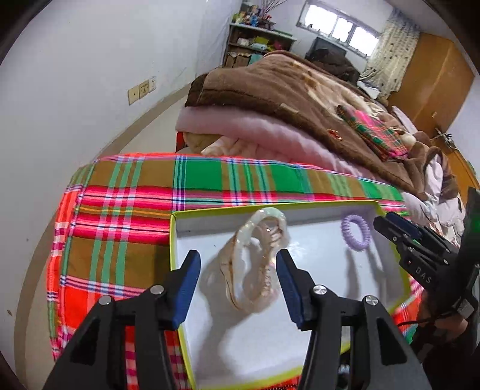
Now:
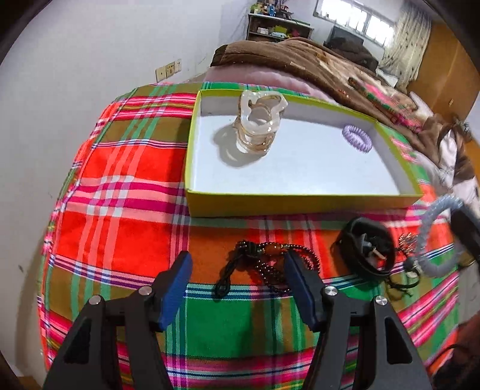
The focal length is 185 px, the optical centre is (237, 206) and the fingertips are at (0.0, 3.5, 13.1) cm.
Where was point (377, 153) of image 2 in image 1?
[375, 248]
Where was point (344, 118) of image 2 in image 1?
[344, 209]
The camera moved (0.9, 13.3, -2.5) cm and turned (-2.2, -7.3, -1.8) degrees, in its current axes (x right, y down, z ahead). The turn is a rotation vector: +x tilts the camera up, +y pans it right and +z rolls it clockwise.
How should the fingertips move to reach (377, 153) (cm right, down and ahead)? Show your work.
In image 1: (375, 248)
Lens distortion: too large to triangulate
Depth ≈ 21.5 cm
Right of the camera ≈ 21.6 cm
Down from the camera ≈ -8.1 cm
From the fingertips = (right, down, depth) - fingertips = (21.6, -8.1, 21.5) - (0.0, 3.5, 13.1) = (21.6, -11.6, 8.4) cm
If I closed now, would that point be between the fingertips? no
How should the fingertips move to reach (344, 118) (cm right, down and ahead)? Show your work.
In image 1: (344, 209)
Lens distortion: too large to triangulate
Depth ≈ 21.9 cm
Right of the camera ≈ 16.1 cm
Down from the camera ≈ -13.2 cm
From the fingertips = (right, down, depth) - fingertips = (16.1, -13.2, 21.9) - (0.0, 3.5, 13.1) = (16.1, -16.7, 8.8) cm
If I closed now, would that point be between the fingertips? no
